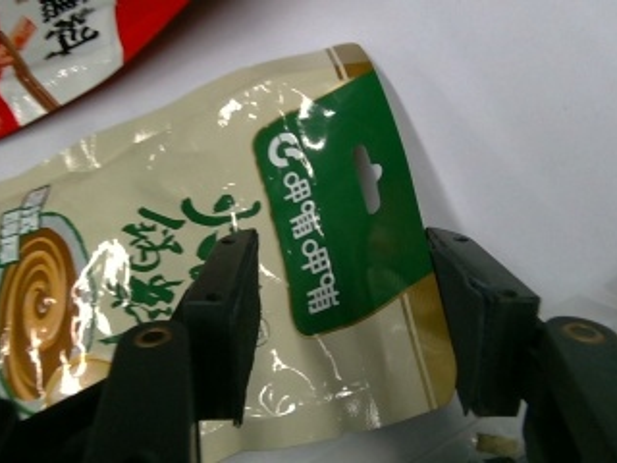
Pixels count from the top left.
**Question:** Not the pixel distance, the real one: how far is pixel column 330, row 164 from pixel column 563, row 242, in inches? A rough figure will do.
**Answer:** 3 in

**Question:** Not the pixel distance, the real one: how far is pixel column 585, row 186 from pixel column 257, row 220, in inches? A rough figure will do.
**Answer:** 4 in

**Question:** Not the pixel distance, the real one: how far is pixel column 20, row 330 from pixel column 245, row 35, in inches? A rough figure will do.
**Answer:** 5 in

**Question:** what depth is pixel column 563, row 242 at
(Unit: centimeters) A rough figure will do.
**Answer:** 12 cm

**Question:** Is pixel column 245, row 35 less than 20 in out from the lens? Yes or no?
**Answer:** yes

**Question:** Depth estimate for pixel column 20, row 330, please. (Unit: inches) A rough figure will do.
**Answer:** 6 in

